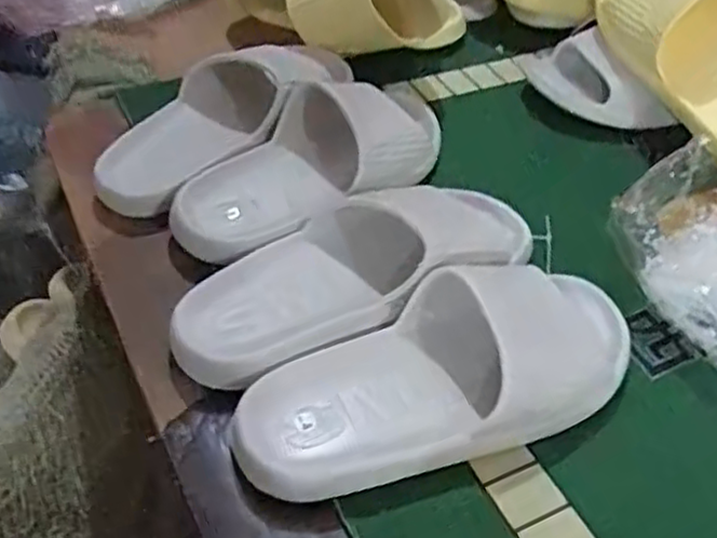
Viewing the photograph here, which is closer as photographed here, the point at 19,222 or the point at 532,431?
the point at 532,431

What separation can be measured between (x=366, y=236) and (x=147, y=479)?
258 millimetres

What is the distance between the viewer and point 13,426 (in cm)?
55.8

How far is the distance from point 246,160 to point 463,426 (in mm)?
284

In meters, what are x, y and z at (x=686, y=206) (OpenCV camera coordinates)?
(0.239, -0.045, 0.567)

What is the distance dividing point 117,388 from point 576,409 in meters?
0.343

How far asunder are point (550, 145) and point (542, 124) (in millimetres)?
21

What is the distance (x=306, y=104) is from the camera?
0.621 m

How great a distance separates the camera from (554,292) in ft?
1.767

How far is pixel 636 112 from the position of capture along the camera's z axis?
72.9 centimetres

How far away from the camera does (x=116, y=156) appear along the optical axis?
606 millimetres

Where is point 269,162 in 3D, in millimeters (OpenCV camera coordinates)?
(-70, -84, 605)

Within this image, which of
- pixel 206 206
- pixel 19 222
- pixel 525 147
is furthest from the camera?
pixel 19 222

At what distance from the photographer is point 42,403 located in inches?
22.61

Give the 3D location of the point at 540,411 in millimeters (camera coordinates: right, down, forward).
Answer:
(106, 83, 450)

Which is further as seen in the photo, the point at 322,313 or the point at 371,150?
the point at 371,150

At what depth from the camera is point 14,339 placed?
671mm

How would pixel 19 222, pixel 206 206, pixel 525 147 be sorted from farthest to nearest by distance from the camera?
pixel 19 222 → pixel 525 147 → pixel 206 206

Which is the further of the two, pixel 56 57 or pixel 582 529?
pixel 56 57

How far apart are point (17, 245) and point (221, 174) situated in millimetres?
347

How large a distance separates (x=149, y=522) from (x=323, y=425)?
0.762 feet

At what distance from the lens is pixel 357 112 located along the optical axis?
2.033ft

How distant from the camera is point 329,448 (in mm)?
436
